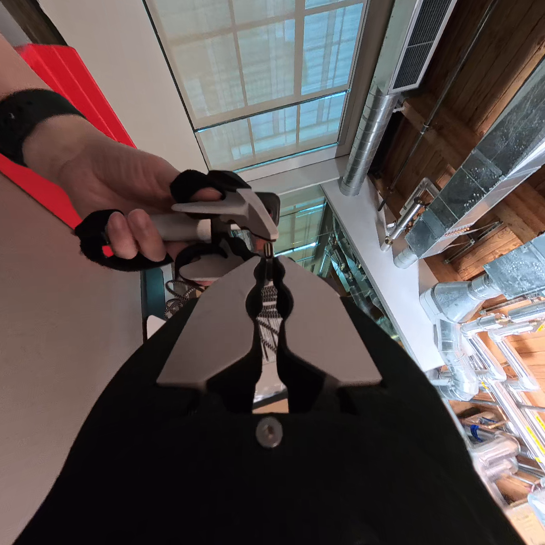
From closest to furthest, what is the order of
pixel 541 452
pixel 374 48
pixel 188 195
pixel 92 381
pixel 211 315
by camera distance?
1. pixel 211 315
2. pixel 188 195
3. pixel 92 381
4. pixel 541 452
5. pixel 374 48

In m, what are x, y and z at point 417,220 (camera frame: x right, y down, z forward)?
(1.522, -0.540, 2.397)

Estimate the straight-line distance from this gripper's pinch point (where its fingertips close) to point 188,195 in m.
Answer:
0.082

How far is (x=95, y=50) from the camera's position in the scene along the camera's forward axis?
76.11 inches

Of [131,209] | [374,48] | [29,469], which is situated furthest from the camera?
[374,48]

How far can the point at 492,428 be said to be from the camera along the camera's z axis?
2.622 m

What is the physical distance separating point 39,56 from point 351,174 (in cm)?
341.9

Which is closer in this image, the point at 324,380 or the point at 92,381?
the point at 324,380

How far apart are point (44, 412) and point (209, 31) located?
303.5cm

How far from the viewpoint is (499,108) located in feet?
6.655

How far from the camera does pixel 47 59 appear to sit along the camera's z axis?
1.140ft

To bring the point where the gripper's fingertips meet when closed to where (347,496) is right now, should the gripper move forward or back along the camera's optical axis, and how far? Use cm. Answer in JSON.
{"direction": "back", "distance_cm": 10.4}

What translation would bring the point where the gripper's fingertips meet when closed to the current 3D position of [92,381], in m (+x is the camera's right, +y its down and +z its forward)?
(-0.261, 0.166, 0.189)

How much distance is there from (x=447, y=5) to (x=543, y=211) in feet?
5.688

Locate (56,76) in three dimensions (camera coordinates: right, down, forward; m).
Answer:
(-0.344, -0.312, 0.364)

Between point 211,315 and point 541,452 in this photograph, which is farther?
point 541,452

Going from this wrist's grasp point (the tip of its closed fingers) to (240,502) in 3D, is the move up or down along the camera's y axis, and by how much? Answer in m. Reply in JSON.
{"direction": "down", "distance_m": 0.048}

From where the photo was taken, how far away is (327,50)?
2.508 metres

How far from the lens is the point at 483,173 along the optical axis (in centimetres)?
163.4

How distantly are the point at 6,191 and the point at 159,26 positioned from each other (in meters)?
2.720

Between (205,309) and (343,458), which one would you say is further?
(205,309)

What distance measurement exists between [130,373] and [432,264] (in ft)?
12.060

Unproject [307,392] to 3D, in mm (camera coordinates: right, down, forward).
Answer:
(11, 37, 71)

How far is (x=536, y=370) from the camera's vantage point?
2364 mm

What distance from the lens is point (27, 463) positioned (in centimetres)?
23.0

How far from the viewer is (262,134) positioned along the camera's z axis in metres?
3.131

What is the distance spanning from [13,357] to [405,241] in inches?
144.92
